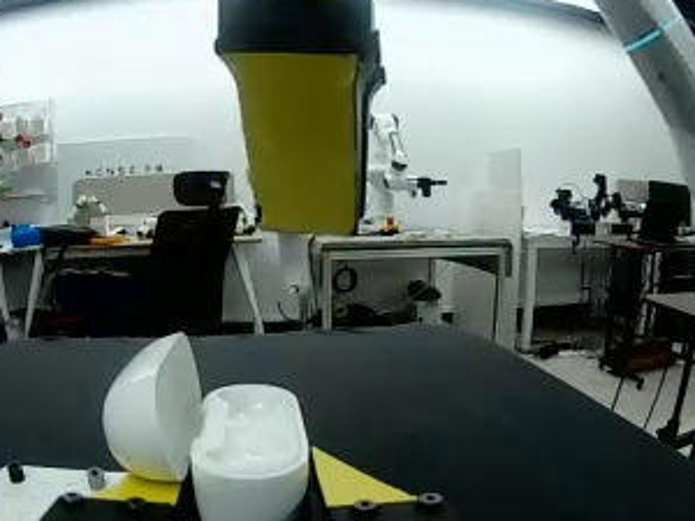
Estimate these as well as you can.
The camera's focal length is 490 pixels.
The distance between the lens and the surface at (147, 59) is 2.81 m.
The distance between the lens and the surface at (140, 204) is 2.82 m.
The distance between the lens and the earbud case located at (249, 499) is 0.08 m.
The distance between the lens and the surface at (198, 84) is 2.88 m.
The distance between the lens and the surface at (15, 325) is 2.29 m.
